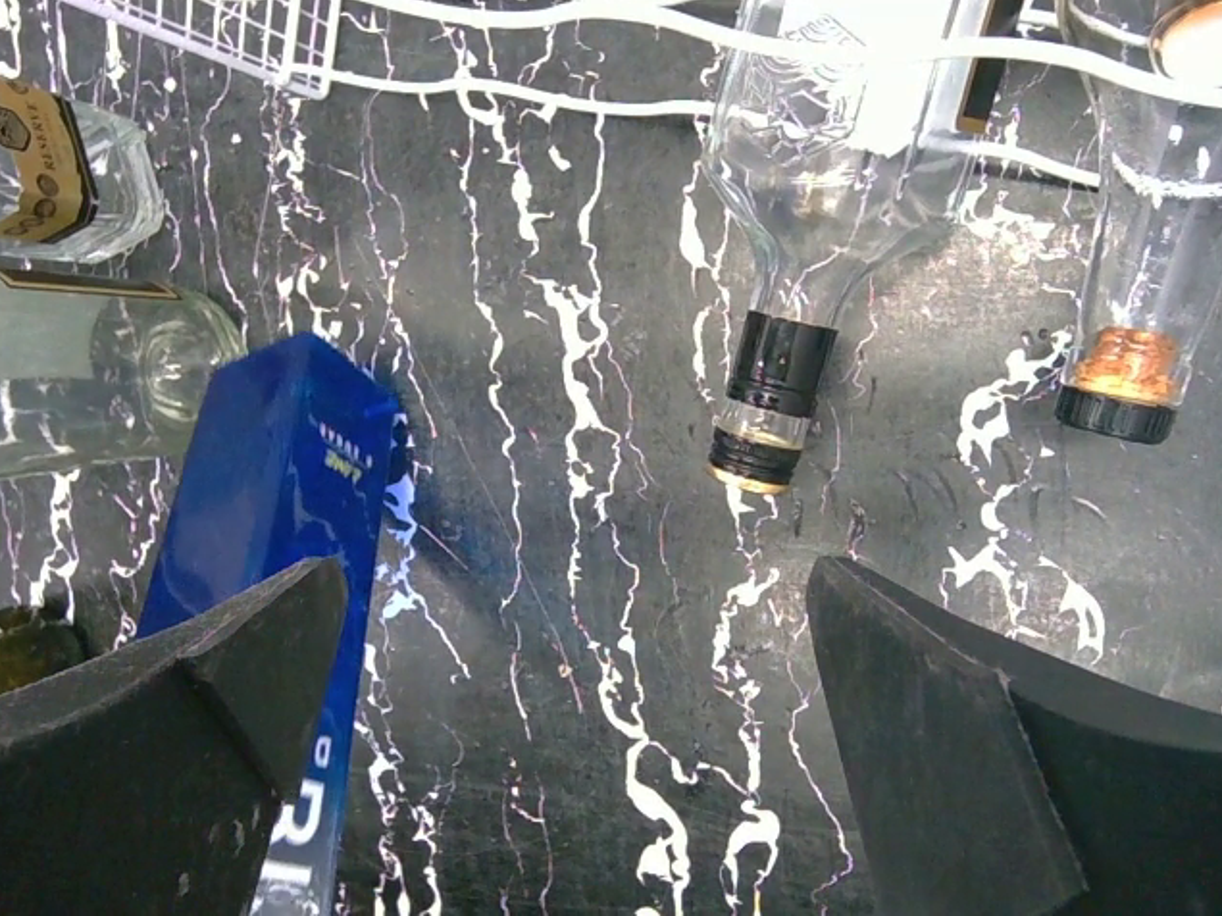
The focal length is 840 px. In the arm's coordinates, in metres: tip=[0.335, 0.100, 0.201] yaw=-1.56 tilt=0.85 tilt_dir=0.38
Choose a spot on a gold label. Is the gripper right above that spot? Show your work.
Gold label: at (29, 126)
Spot straight below the gripper: (728, 486)
Offset right in the picture: about -0.296 m
Offset up in the picture: about 0.144 m
Picture right, in the arm's axes = (cos(yaw), sin(yaw)) = (cos(-1.56), sin(-1.56)) = (0.011, -1.000)
Picture up, in the arm's axes = (-sin(yaw), cos(yaw)) = (1.000, 0.011)
Move = offset right * picture right + offset up * picture up = -0.296 * (0.011, -1.000) + 0.144 * (1.000, 0.011) = (0.141, 0.298) m
Goal = tip + move = (0.335, 0.100) + (0.141, 0.298) = (0.476, 0.398) m
Distance to move = sqrt(0.141^2 + 0.298^2) = 0.330 m
Lined up (within 0.02 m)? 0.330 >= 0.02, so no
